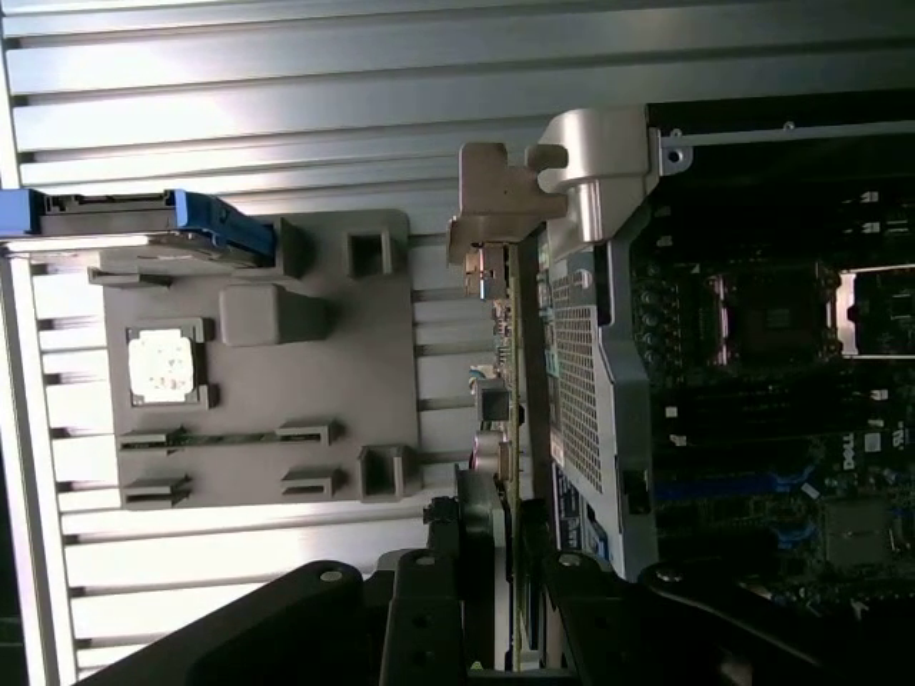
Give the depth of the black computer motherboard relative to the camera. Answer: 39.4 centimetres
